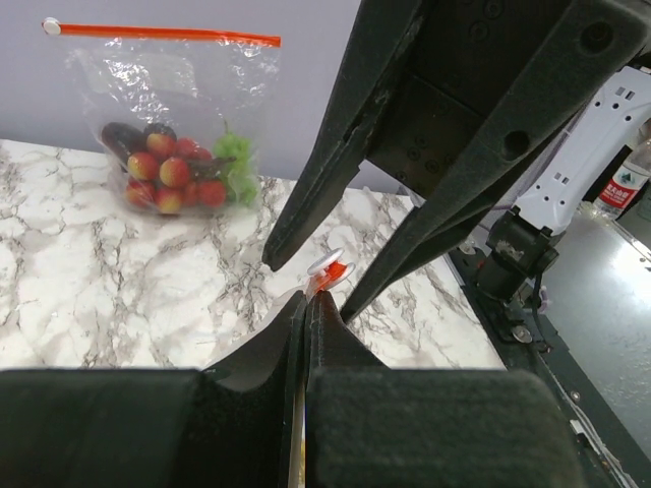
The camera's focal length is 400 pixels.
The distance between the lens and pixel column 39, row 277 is 42.6 centimeters.
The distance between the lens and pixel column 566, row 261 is 76.3 centimeters.
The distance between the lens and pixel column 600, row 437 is 46.4 centimeters.
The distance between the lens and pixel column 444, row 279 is 62.2 centimeters.
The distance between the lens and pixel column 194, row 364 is 39.9 centimeters.
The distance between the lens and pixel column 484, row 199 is 15.6 centimeters.
